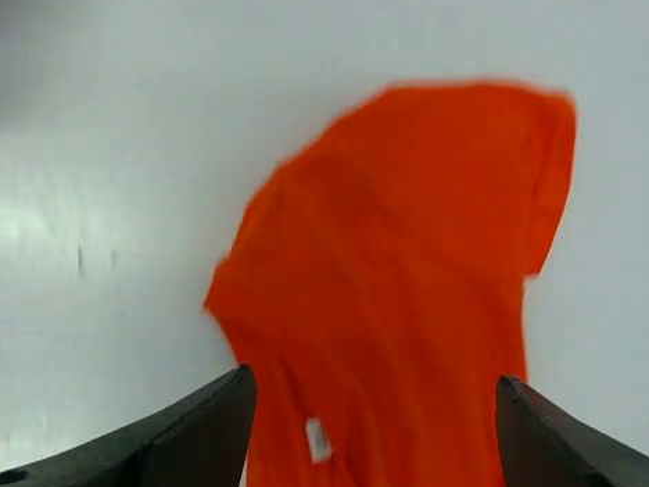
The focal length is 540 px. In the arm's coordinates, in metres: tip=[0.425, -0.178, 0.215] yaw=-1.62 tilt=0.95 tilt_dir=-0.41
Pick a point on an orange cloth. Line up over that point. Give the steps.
Orange cloth: at (368, 285)
Going straight down, the gripper lands at: (246, 343)
Offset right in the picture ≈ 0.071 m
Offset up in the picture ≈ 0.036 m
Picture right, in the arm's axes = (cos(yaw), sin(yaw)) = (cos(-1.62), sin(-1.62)) = (-0.049, -0.999)
Picture up, in the arm's axes = (-sin(yaw), cos(yaw)) = (0.999, -0.049)
Move = offset right * picture right + offset up * picture up = 0.071 * (-0.049, -0.999) + 0.036 * (0.999, -0.049) = (0.032, -0.073) m
Goal = tip + move = (0.425, -0.178) + (0.032, -0.073) = (0.457, -0.251) m
Length of the move = sqrt(0.032^2 + (-0.073)^2) = 0.080 m
Lined up already (within 0.02 m)? 0.080 >= 0.02, so no
